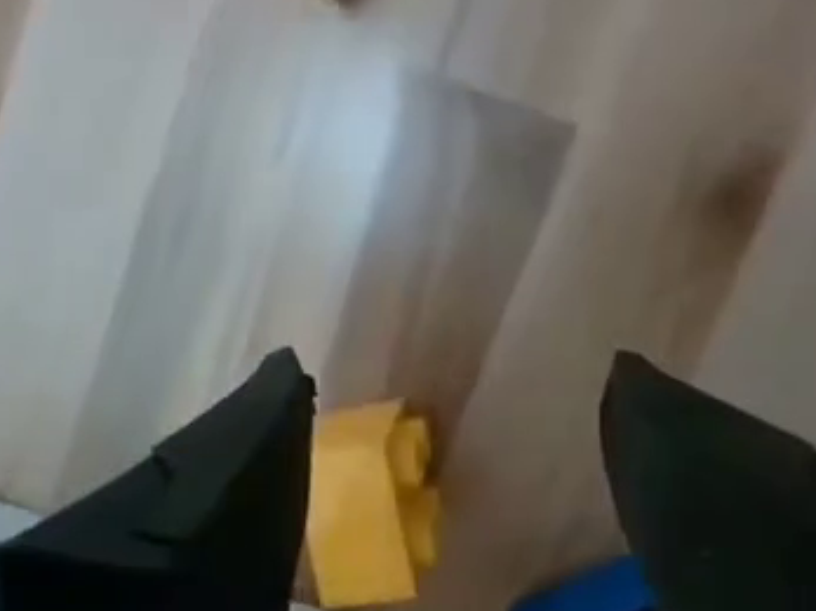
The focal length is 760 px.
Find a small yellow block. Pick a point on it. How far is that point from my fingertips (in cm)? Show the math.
Where the fingertips would meet: at (453, 396), depth ≈ 11.0 cm
Small yellow block: at (372, 499), depth ≈ 14.7 cm
Ahead = object depth - fingertip depth = 14.7 - 11.0 = 3.7 cm
Right of the fingertips ≈ -1.2 cm
Down from the fingertips ≈ 2.6 cm
Total distance = √(ahead² + right² + down²) = √(3.7² + (-1.2)² + 2.6²) = 4.7 cm
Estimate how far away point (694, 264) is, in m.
0.164
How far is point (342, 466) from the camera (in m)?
0.147
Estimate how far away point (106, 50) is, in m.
0.179
